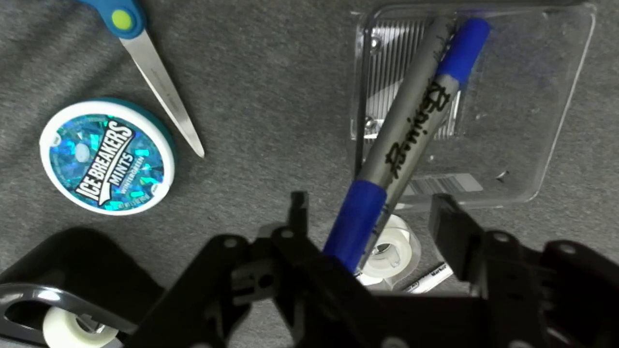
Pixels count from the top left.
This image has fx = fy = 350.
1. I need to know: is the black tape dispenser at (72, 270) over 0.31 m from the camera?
no
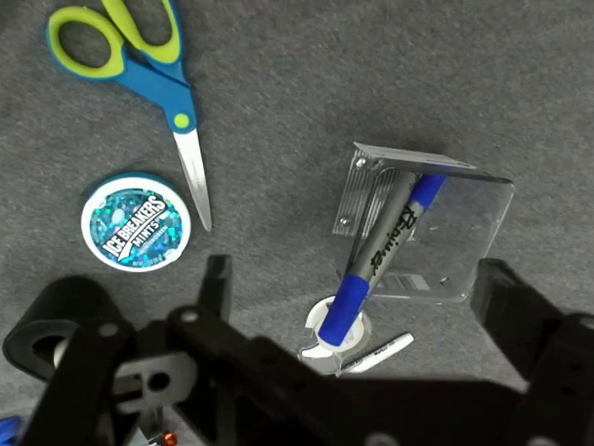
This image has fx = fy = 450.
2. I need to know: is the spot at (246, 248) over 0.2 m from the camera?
yes
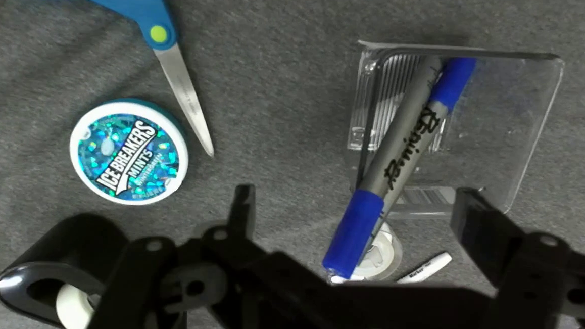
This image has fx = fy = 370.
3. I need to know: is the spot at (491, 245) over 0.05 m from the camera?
yes
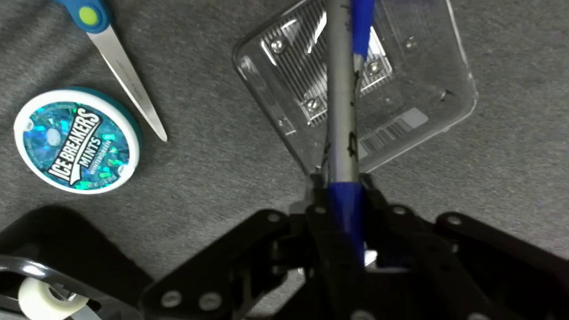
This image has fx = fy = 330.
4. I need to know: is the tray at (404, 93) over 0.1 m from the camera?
yes
